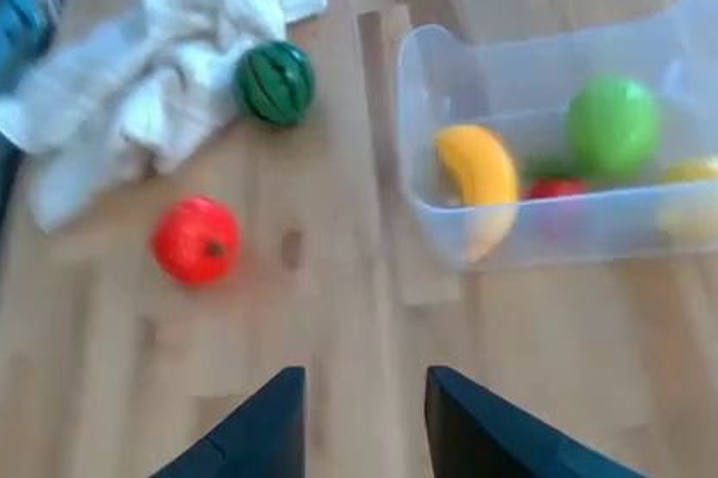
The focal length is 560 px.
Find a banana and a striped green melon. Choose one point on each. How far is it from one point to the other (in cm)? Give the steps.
Banana: pixel (476, 160), depth ≈ 34.7 cm
Striped green melon: pixel (272, 78), depth ≈ 40.9 cm
Difference in the image plane ≈ 15.2 cm
Depth difference = 40.9 − 34.7 = 6.2 cm
Total distance = √(difference in the image plane² + depth difference²) = √(15.2² + 6.2²) = 16.4 cm
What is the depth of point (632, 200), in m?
0.291
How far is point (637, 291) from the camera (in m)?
0.320
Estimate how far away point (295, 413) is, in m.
0.085
